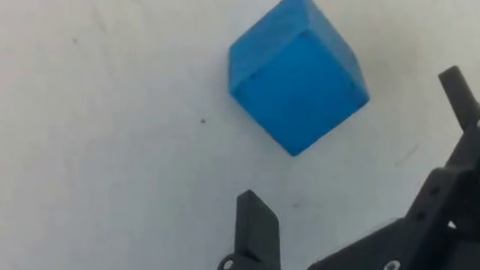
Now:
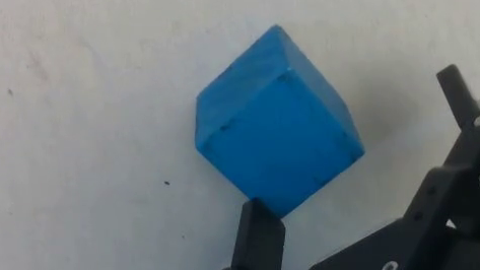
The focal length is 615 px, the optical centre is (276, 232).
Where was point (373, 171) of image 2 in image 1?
[380, 114]
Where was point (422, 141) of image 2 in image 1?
[424, 89]
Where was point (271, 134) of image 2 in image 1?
[292, 82]
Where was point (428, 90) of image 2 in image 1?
[430, 45]
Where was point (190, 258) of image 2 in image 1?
[221, 186]
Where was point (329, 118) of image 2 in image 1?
[340, 69]
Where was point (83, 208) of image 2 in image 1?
[132, 141]
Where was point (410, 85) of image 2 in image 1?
[414, 40]
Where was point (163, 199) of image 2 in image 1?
[200, 135]
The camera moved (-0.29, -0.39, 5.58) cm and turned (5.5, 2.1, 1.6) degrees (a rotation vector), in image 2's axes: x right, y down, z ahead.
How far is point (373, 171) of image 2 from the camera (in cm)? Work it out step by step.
Match in image 1: (380, 114)
Lens distortion: small
With the camera's turn undone = (380, 114) rotated by (-5.5, -2.1, -1.6) degrees = (353, 172)
Parallax in x = 353 − 373 = -20 px
Pixels from centre = 353 − 276 = 77 px
Depth = (focal length × move right − pixels from centre × move ahead) / parallax = (615 × (-0.29) − 77 × 5.58) / (-20) = (-178.35 − 429.66) / (-20) = -608.01 / (-20) = 30.4 cm
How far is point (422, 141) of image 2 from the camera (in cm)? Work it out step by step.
Match in image 1: (424, 89)
Lens distortion: small
With the camera's turn undone = (424, 89) rotated by (-5.5, -2.1, -1.6) degrees = (395, 147)
Parallax in x = 395 − 422 = -27 px
Pixels from centre = 395 − 276 = 119 px
Depth = (focal length × move right − pixels from centre × move ahead) / parallax = (615 × (-0.29) − 119 × 5.58) / (-27) = (-178.35 − 664.02) / (-27) = -842.37 / (-27) = 31.2 cm
